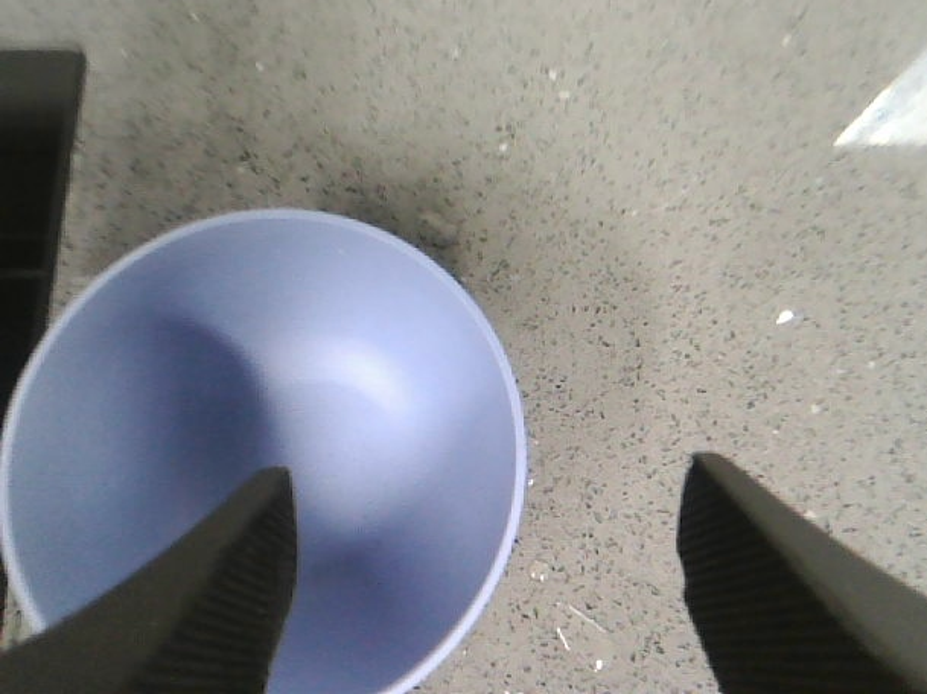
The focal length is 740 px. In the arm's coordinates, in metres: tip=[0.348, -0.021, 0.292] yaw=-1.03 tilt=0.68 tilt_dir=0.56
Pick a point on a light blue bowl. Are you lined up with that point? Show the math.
Light blue bowl: pixel (296, 340)
Where the gripper would land, going straight down: (502, 535)
Offset right in the image ~ -0.073 m
Offset up in the image ~ 0.072 m
Image right, in the arm's axes = (cos(yaw), sin(yaw)) = (cos(-1.03), sin(-1.03)) = (0.515, -0.857)
Image up, in the arm's axes = (-sin(yaw), cos(yaw)) = (0.857, 0.515)
Move = offset right * image right + offset up * image up = -0.073 * (0.515, -0.857) + 0.072 * (0.857, 0.515) = (0.024, 0.100) m
New position = tip + move = (0.348, -0.021) + (0.024, 0.100) = (0.372, 0.079) m
Length of the move = sqrt(0.024**2 + 0.100**2) = 0.103 m
Lined up (within 0.02 m)? 0.103 >= 0.02, so no
